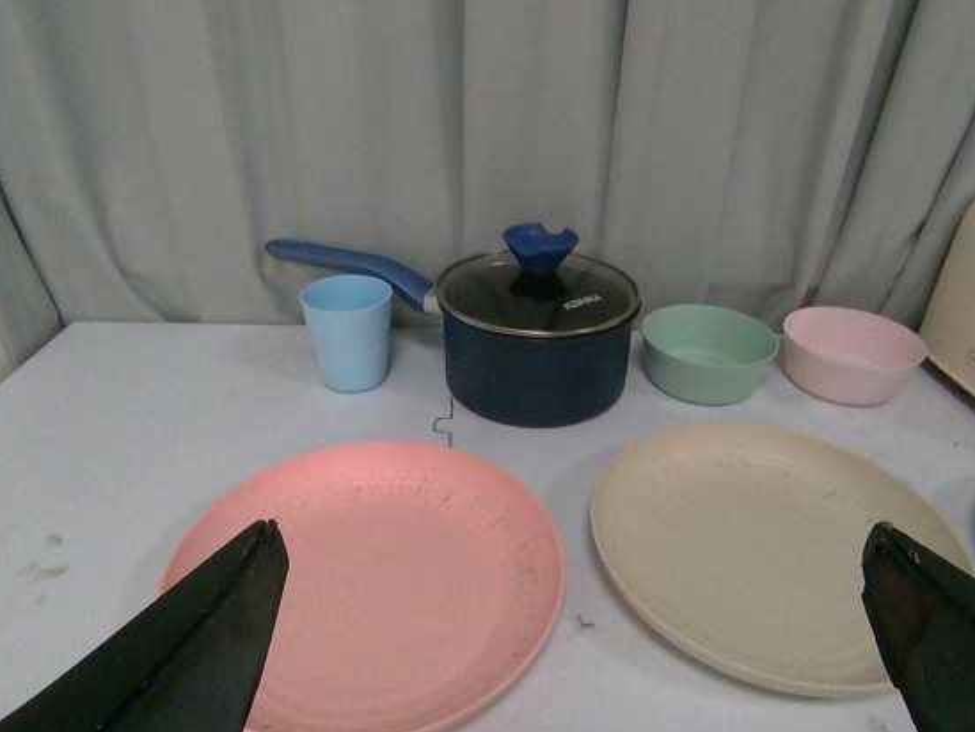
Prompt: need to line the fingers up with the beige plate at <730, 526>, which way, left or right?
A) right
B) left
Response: A)

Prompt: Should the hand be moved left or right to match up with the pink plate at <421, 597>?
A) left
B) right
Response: A)

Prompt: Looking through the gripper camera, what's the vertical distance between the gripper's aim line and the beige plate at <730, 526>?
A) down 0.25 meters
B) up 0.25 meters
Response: A)

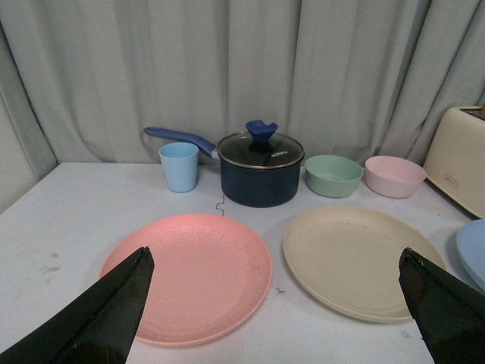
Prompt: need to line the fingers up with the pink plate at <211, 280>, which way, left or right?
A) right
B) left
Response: B)

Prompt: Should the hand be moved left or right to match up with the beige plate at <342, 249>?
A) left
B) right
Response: B)

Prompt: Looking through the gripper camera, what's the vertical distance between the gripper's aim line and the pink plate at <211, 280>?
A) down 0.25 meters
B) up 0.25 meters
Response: A)

